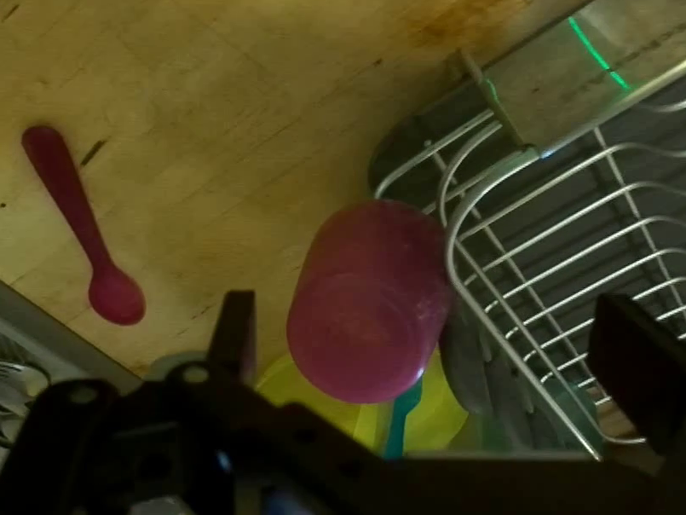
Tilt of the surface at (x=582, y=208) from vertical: 83°
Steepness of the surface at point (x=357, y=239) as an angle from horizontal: 77°
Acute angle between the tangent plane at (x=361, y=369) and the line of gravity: 64°
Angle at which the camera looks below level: 48°
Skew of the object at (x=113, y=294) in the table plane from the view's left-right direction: 81°
